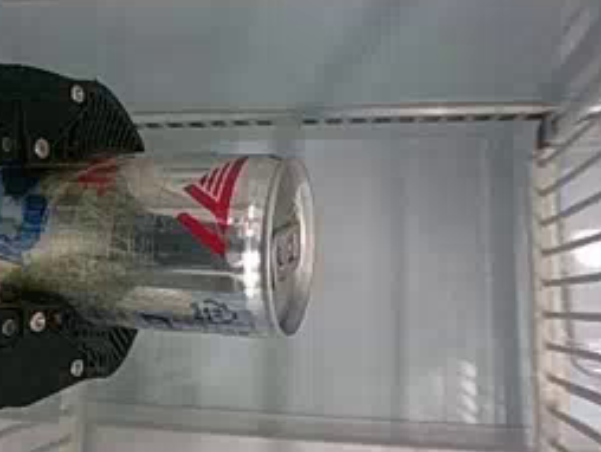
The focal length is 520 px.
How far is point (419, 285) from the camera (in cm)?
31.9
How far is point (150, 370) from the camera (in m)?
0.333
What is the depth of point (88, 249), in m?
0.132
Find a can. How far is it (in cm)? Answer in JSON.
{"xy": [164, 240], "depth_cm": 12.9}
